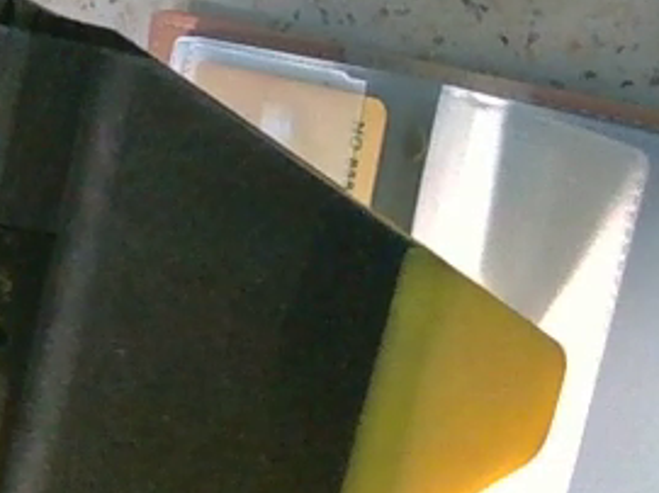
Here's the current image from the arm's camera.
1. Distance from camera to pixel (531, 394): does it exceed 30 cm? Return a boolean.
false
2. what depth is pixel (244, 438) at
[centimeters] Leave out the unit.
9.5
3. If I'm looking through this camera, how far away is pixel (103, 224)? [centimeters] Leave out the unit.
9.1
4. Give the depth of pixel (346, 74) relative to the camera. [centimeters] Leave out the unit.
18.7
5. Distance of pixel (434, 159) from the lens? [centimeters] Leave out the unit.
17.8
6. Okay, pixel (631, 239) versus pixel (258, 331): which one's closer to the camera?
pixel (258, 331)
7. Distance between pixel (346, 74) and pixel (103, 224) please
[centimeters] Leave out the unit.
10.4
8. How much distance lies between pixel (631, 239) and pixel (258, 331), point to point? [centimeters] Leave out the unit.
8.3
